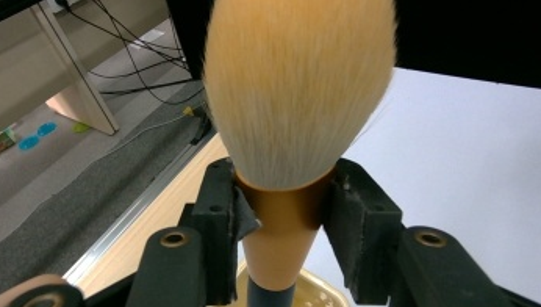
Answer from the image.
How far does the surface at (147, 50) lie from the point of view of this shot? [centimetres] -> Its depth is about 213.0cm.
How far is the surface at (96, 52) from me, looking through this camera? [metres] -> 1.406m from the camera.
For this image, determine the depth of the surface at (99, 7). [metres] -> The camera is 1.338m from the surface at (99, 7).
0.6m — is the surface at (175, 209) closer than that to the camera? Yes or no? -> Yes
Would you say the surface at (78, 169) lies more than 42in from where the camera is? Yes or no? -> Yes
